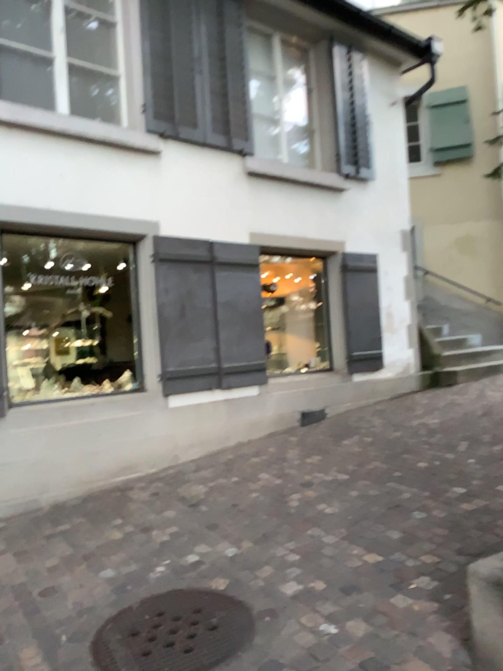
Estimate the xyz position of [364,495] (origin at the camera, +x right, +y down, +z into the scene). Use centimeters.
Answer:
(78, 115, 383)

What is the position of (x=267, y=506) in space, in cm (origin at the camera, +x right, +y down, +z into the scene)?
(12, 122, 383)

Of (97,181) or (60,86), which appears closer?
(60,86)

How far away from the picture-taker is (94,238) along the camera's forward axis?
480 cm

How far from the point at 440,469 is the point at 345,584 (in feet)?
5.62

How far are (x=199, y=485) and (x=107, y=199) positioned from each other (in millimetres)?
2466

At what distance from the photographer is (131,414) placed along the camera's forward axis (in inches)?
187

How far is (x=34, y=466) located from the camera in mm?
4188

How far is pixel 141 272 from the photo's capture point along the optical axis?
16.0ft

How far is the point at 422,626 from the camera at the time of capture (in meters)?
2.30

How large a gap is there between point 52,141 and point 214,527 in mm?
3172

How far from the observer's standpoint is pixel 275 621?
7.92ft

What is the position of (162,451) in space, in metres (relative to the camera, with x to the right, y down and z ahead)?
(-0.77, 1.07, 4.88)

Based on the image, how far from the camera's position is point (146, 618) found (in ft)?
8.31

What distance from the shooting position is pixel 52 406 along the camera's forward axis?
431 centimetres

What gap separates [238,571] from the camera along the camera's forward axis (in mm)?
2945

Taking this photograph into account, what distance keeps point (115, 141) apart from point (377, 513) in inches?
138

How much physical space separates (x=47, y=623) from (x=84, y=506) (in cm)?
161

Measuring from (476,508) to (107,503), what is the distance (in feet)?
8.38
